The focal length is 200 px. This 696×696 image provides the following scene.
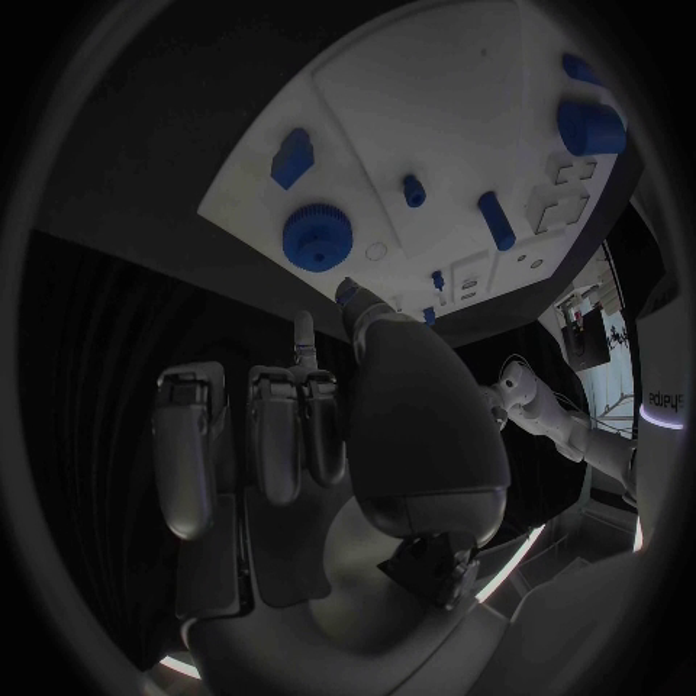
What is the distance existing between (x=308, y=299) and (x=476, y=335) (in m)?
0.588

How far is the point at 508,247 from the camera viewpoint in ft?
0.354

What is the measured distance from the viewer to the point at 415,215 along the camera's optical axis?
0.439 ft

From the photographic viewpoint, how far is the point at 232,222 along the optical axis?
128 mm

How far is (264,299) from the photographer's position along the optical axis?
25.0 centimetres

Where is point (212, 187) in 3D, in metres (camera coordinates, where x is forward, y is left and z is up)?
(0.099, 0.091, 0.088)

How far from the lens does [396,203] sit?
0.123m

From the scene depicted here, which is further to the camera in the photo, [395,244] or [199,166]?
[395,244]

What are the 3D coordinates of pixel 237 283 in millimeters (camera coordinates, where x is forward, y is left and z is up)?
(206, 126, 60)

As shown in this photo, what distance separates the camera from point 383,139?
3.25 inches

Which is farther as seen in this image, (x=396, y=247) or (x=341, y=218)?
(x=396, y=247)

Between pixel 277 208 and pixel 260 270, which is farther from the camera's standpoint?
pixel 260 270

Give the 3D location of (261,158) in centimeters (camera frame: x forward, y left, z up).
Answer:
(9.2, 5.0, 9.3)

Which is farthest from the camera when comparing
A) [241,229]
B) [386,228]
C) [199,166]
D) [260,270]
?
[260,270]

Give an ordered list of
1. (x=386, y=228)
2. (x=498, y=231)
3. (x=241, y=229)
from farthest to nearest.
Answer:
(x=386, y=228), (x=241, y=229), (x=498, y=231)

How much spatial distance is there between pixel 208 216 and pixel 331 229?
9.9cm

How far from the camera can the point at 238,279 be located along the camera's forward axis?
0.656 ft

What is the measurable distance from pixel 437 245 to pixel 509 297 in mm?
294

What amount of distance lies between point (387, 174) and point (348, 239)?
0.195 ft

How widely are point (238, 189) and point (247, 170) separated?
1.5cm

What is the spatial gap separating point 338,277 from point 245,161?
0.146 m

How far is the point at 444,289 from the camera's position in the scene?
274 millimetres

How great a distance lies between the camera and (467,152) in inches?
3.33
